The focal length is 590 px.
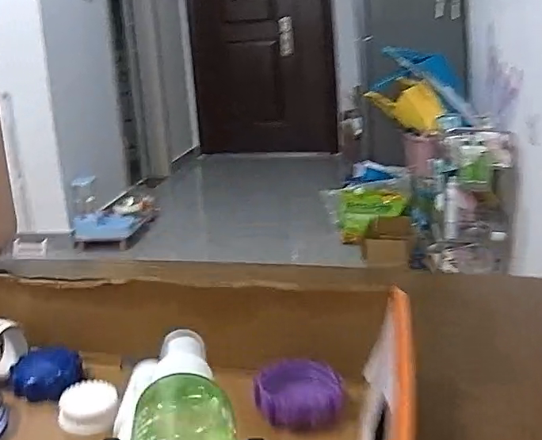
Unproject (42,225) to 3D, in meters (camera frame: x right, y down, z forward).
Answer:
(-1.143, 0.008, 2.814)

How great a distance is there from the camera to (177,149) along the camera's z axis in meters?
4.395

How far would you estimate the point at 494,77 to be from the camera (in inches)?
83.96

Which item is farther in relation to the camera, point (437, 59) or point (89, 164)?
point (89, 164)

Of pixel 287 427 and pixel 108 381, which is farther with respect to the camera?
pixel 108 381

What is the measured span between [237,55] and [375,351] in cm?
439.2

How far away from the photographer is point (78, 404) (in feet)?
1.051

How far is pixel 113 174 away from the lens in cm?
335.3

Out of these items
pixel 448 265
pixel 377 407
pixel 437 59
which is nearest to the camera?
pixel 377 407

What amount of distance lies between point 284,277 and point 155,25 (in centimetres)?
371.8

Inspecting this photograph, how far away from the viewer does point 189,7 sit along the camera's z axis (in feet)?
14.610

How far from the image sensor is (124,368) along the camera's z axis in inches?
15.25

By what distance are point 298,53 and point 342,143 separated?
81.4cm

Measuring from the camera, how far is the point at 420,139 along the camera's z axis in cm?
248.0

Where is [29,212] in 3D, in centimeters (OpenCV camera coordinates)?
(-120.8, -6.3, 280.6)

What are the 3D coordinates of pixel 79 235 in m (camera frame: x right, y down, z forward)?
(-0.948, 0.067, 2.830)

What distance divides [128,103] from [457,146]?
2.416 meters

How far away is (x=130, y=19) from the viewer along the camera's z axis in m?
3.670

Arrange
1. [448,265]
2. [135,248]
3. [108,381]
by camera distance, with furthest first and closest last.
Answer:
[135,248]
[448,265]
[108,381]

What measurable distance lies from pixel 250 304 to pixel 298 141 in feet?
14.308

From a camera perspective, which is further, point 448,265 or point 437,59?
point 437,59

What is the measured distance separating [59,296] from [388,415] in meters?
0.247

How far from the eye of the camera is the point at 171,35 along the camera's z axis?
4242 mm
